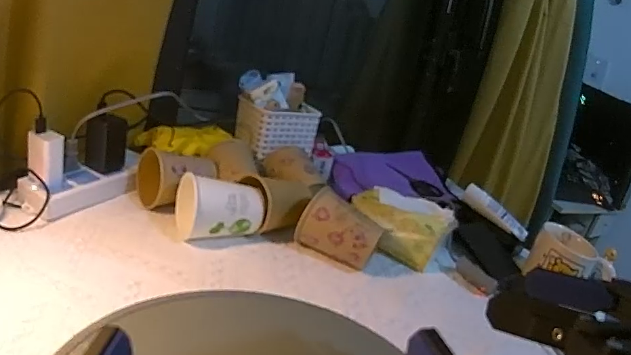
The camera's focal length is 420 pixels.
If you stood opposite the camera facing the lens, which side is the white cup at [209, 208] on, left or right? right
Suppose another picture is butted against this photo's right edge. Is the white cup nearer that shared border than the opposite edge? no
